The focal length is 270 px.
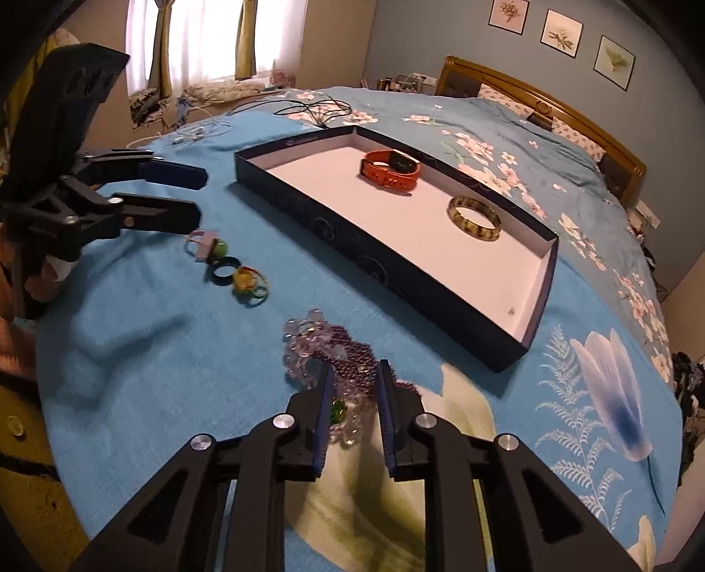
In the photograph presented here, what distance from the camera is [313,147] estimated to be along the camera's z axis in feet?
0.96

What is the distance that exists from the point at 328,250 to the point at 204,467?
0.544ft

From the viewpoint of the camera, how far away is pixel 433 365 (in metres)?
0.15

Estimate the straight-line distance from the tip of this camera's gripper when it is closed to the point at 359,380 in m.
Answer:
0.002

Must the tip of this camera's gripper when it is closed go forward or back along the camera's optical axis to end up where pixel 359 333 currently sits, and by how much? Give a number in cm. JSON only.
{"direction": "forward", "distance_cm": 2.7}

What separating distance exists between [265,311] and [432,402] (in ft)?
0.36

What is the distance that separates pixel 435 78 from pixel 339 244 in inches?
100.60

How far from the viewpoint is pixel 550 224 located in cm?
48.7

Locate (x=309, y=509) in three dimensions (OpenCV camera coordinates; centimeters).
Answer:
(-2.0, 9.2, 9.5)

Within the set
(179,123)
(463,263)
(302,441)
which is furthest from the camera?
(179,123)

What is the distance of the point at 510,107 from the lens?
4.205 ft

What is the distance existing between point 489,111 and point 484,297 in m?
1.85

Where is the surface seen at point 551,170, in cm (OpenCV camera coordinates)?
(93.7, -64.2, 91.2)

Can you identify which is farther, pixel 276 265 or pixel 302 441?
pixel 276 265

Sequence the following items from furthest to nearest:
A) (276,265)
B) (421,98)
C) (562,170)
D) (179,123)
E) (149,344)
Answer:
(179,123)
(421,98)
(562,170)
(276,265)
(149,344)

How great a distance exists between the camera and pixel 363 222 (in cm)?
22.1

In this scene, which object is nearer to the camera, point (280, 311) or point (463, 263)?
point (280, 311)

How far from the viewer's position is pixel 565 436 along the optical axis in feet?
0.41

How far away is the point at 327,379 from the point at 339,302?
0.243 feet

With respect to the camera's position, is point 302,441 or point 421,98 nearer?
point 302,441

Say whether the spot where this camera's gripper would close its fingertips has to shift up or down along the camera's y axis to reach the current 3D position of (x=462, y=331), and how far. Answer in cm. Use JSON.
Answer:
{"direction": "up", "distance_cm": 2.1}

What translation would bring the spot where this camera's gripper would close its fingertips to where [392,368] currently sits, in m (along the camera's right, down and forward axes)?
(0.020, -0.002, 0.016)

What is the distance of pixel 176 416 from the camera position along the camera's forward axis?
109 millimetres

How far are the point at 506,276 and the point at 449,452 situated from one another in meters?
0.19

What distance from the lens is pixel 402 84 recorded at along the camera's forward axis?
1.85 m

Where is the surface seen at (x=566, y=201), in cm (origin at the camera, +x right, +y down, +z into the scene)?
(74.8, -36.3, 68.0)

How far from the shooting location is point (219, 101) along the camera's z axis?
1.43 metres
